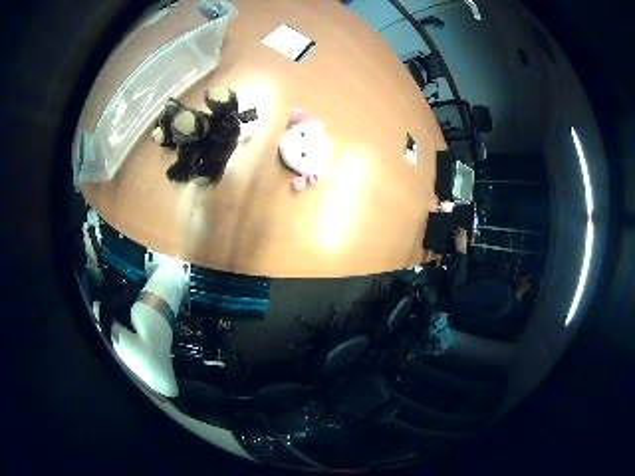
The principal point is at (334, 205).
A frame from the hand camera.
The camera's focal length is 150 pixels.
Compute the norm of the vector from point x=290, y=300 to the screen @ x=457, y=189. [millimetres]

I get 1910 millimetres.

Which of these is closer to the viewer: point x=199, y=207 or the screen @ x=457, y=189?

Point x=199, y=207 sits closer.

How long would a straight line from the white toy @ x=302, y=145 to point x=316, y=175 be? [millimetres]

Best guess: 86 millimetres.

